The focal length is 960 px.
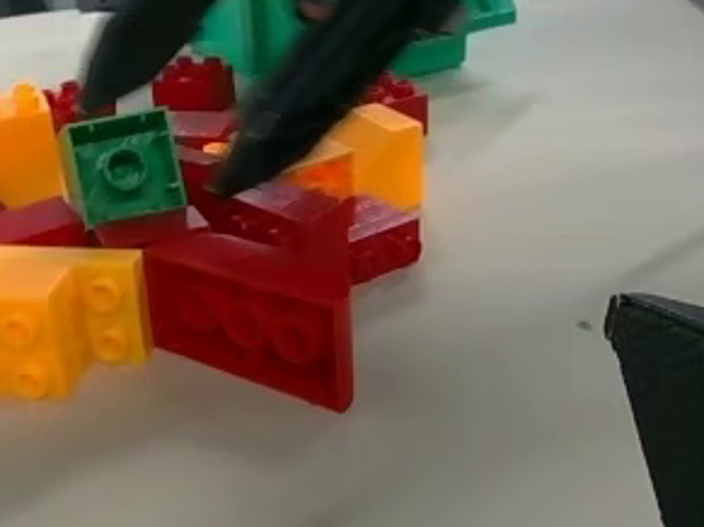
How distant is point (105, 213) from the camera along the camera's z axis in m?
0.270

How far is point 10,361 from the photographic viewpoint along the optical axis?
0.817ft

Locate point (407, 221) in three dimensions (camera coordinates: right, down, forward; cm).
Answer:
(1.7, -1.3, 30.7)

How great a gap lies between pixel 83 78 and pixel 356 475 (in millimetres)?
171

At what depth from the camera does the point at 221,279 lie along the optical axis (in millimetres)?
249

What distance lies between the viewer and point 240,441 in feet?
0.784

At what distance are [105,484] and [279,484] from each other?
0.137ft

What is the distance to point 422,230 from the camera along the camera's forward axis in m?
0.344

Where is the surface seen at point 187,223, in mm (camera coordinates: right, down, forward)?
(-49, -12, 278)

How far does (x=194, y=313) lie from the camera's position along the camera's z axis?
10.26 inches

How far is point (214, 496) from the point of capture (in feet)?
0.723

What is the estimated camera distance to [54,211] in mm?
300

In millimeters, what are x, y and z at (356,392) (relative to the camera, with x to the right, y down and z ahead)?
(1, 35, 257)

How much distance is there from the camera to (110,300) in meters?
0.256
